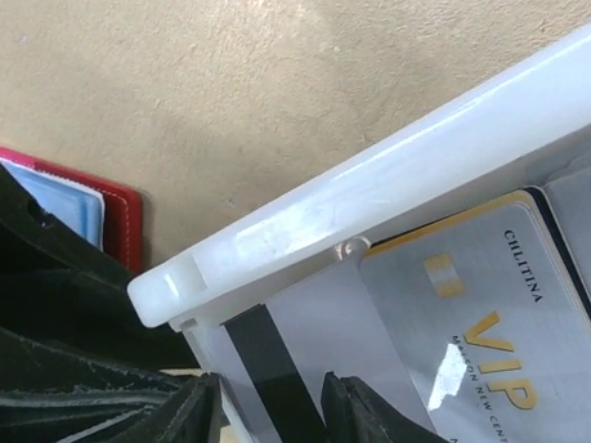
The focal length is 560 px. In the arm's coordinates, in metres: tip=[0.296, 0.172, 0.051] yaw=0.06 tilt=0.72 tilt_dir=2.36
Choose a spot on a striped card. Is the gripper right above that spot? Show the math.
Striped card: at (273, 348)
Going straight down, the gripper lands at: (276, 363)
Offset right in the image: about 0.001 m
Offset up in the image: about 0.006 m
Image right, in the arm's axes = (cos(yaw), sin(yaw)) = (cos(0.06), sin(0.06)) = (0.998, 0.060)
Image up, in the arm's axes = (-sin(yaw), cos(yaw)) = (-0.060, 0.998)
Move = offset right * image right + offset up * image up = 0.001 * (0.998, 0.060) + 0.006 * (-0.060, 0.998) = (0.001, 0.006) m
Target = tip + move = (0.296, 0.172) + (0.001, 0.006) = (0.297, 0.178) m
Length of the move = sqrt(0.001^2 + 0.006^2) = 0.006 m
Lined up (within 0.02 m)? 0.006 < 0.02, so yes
